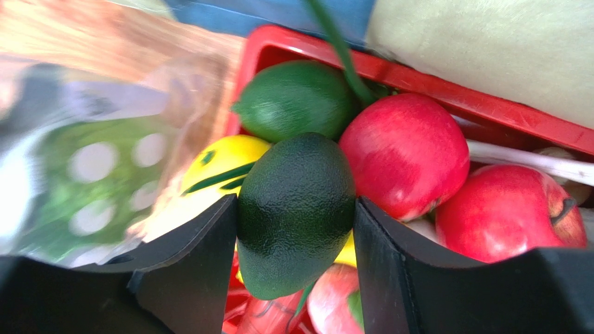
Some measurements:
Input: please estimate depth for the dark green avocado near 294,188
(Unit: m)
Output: Somewhere near 0.129 m.
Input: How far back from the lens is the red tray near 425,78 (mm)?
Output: The depth is 189 mm.
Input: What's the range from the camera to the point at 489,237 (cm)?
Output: Approximately 17.0 cm.
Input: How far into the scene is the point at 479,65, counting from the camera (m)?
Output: Around 0.145 m.
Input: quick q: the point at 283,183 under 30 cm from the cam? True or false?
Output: True.
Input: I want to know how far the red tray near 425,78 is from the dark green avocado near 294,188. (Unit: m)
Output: Best guess: 0.122 m.
